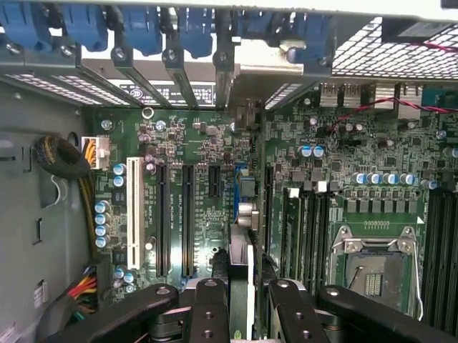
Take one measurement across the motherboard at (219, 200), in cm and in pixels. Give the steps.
True span ≈ 27.4 cm
Edge pixels: (96, 195), (428, 211)
Apparent span = √((428 − 96)² + (211 − 195)²) = 332 px
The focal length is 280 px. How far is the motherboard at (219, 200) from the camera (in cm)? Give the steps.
Depth = focal length × true span ÷ apparent span = 280 × 27.4 ÷ 332 = 23.1 cm
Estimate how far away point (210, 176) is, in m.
0.218
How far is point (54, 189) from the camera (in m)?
0.180
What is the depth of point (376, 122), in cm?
22.6
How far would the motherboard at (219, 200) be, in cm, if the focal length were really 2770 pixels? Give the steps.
Depth = focal length × true span ÷ apparent span = 2770 × 27.4 ÷ 332 = 228.6 cm
